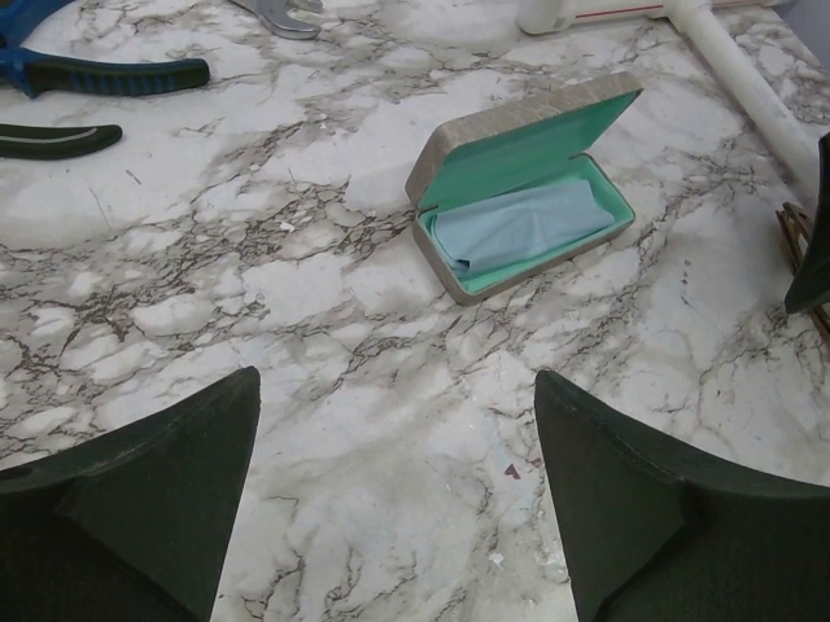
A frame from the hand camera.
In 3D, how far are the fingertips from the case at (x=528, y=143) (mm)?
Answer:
218 mm
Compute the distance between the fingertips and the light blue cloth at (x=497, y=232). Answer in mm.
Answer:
203 mm
